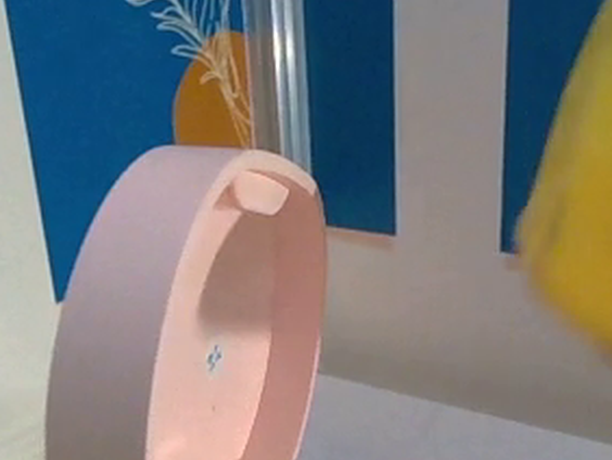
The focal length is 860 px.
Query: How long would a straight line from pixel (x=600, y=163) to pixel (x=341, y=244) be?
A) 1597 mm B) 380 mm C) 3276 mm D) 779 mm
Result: D
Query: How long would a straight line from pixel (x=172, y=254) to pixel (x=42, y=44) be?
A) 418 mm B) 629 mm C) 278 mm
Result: B
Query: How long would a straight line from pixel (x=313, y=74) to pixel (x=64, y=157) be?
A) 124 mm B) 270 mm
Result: B
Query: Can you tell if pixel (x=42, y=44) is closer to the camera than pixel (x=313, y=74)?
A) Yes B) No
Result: A
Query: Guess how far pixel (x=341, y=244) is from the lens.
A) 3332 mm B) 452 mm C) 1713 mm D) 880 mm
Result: D
